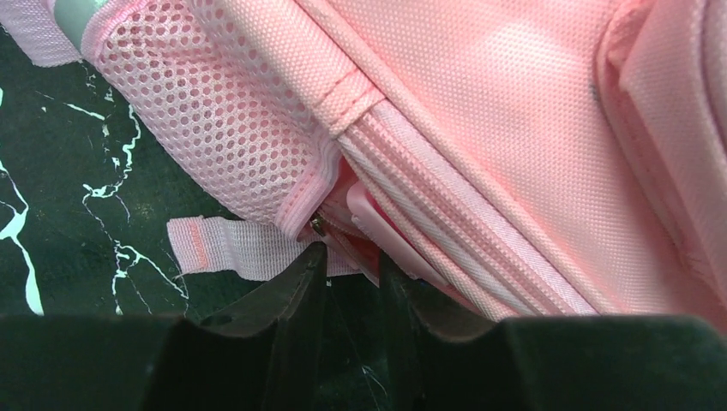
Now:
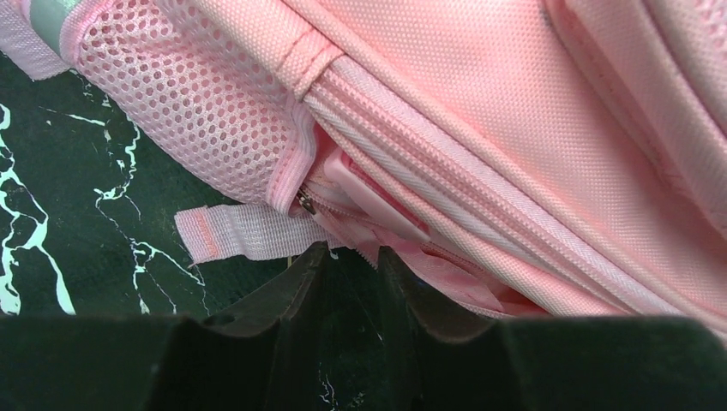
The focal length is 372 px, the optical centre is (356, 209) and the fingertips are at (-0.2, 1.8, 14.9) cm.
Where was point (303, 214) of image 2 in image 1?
[310, 238]
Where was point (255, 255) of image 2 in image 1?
[248, 274]
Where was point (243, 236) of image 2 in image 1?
[237, 253]
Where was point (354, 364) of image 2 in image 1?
[334, 396]
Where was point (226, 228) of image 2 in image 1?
[220, 241]
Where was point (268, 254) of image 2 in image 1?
[261, 275]
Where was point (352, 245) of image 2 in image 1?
[354, 264]
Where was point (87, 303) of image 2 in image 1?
[57, 304]
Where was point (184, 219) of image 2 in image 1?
[177, 227]
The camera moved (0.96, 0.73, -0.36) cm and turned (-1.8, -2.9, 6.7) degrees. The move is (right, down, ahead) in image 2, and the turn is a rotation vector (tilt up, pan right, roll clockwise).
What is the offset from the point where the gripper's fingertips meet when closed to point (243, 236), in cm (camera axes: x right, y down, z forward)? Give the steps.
In image 1: (237, 253)
Lens distortion: small
Without the rotation = (237, 253) rotated by (1.8, 2.9, -6.7) degrees = (263, 253)
Shift in x = 263 − 243 = 20 px
Pixels from centre = 263 − 356 = -93 px
Depth = (focal length × move right − pixels from centre × move ahead) / shift = (372 × 0.96 − (-93) × (-0.36)) / 20 = (357.12 − 33.48) / 20 = 323.64 / 20 = 16.2 cm
Right of the camera = (x − centre x) × depth / focal length = (243 − 356) × 16.2 / 372 = -4.9 cm
Down from the camera = (y − centre y) × depth / focal length = (236 − 209) × 16.2 / 372 = 1.2 cm
Offset = (right, down, depth) − fingertips = (-4.9, 1.2, 16.2) − (-0.2, 1.8, 14.9) = (-4.7, -0.6, 1.3) cm
Between the fingers? maybe
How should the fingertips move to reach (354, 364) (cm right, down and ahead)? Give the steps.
In image 1: (334, 396)
Lens distortion: small
Without the rotation = (334, 396) rotated by (1.8, 2.9, -6.7) degrees = (374, 382)
Shift in x = 374 − 354 = 20 px
Pixels from centre = 374 − 356 = 18 px
Depth = (focal length × move right − pixels from centre × move ahead) / shift = (372 × 0.96 − 18 × (-0.36)) / 20 = (357.12 − (-6.48)) / 20 = 363.6 / 20 = 18.2 cm
Right of the camera = (x − centre x) × depth / focal length = (354 − 356) × 18.2 / 372 = -0.1 cm
Down from the camera = (y − centre y) × depth / focal length = (364 − 209) × 18.2 / 372 = 7.6 cm
Offset = (right, down, depth) − fingertips = (-0.1, 7.6, 18.2) − (-0.2, 1.8, 14.9) = (0.1, 5.8, 3.3) cm
Between the fingers? no
